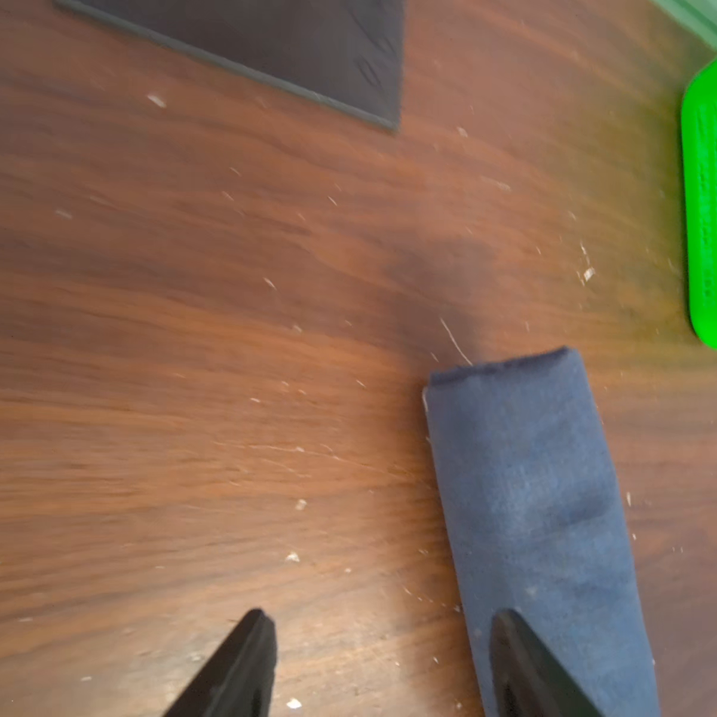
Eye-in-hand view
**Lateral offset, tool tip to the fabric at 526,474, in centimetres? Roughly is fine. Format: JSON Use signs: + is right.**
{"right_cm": 6}

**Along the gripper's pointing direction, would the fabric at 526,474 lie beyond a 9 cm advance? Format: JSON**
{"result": false}

